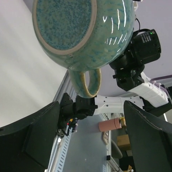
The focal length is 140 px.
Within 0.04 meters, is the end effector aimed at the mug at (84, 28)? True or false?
false
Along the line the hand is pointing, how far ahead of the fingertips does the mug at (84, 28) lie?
0.032 meters forward.
